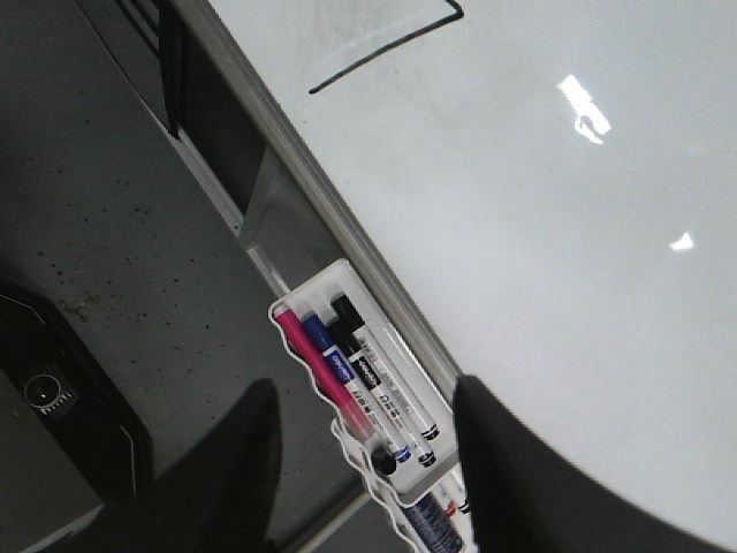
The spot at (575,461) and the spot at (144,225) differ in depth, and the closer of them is the spot at (575,461).
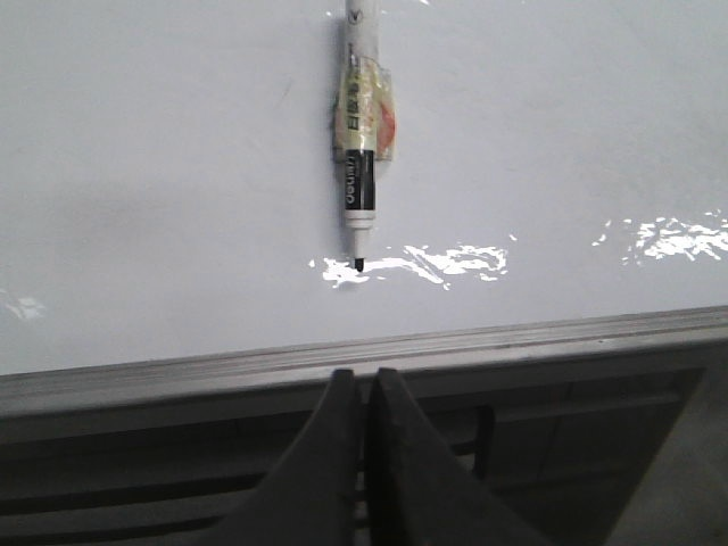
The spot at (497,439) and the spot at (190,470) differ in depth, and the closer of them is the spot at (190,470).
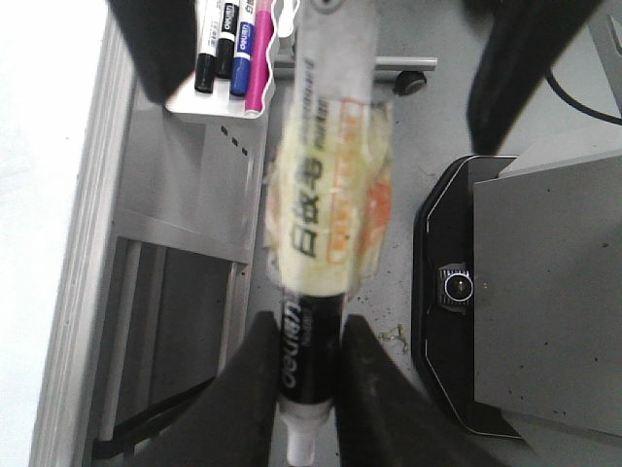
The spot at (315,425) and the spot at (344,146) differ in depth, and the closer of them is the spot at (344,146).
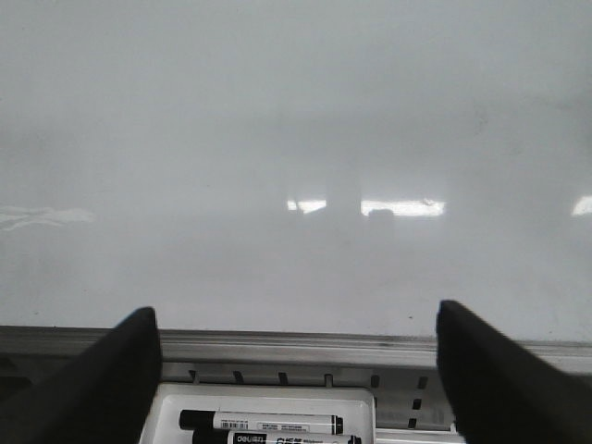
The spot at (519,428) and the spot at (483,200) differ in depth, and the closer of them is the spot at (519,428).
